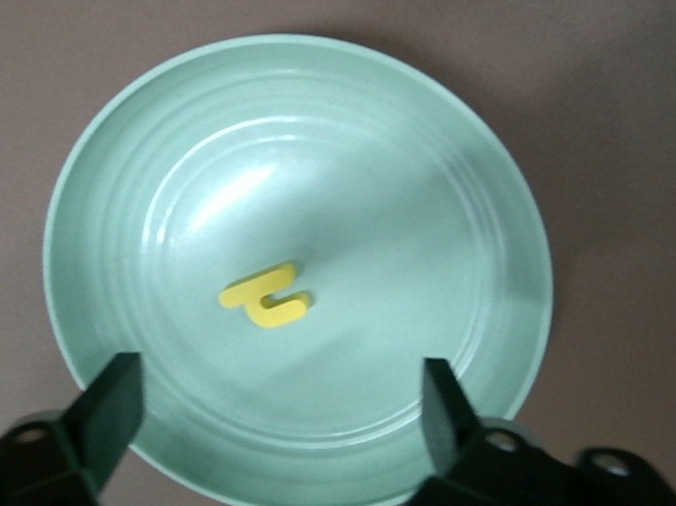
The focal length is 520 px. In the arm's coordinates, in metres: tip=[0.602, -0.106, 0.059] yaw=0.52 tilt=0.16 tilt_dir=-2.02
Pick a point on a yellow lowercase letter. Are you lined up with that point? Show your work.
Yellow lowercase letter: at (267, 294)
Going straight down, the gripper lands at: (310, 311)
Offset right in the picture ≈ -0.018 m
Offset up in the picture ≈ 0.008 m
Picture right, in the arm's axes = (cos(yaw), sin(yaw)) = (cos(0.52), sin(0.52)) = (0.868, 0.497)
Picture up, in the arm's axes = (-sin(yaw), cos(yaw)) = (-0.497, 0.868)
Move = offset right × picture right + offset up × picture up = -0.018 × (0.868, 0.497) + 0.008 × (-0.497, 0.868) = (-0.020, -0.002) m
New position = tip + move = (0.602, -0.106) + (-0.020, -0.002) = (0.582, -0.108) m
Length of the move = √((-0.020)² + (-0.002)²) = 0.02010 m
Lined up (within 0.02 m)? 0.02010 ≥ 0.02, so no
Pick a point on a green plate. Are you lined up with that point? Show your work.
Green plate: at (472, 160)
Going straight down, the gripper lands at: (310, 311)
Offset right in the picture ≈ 0.063 m
Offset up in the picture ≈ 0.066 m
Picture right, in the arm's axes = (cos(yaw), sin(yaw)) = (cos(0.52), sin(0.52)) = (0.868, 0.497)
Picture up, in the arm's axes = (-sin(yaw), cos(yaw)) = (-0.497, 0.868)
Move = offset right × picture right + offset up × picture up = 0.063 × (0.868, 0.497) + 0.066 × (-0.497, 0.868) = (0.022, 0.089) m
New position = tip + move = (0.602, -0.106) + (0.022, 0.089) = (0.624, -0.017) m
Length of the move = √(0.022² + 0.089²) = 0.092 m
Lined up (within 0.02 m)? 0.092 ≥ 0.02, so no
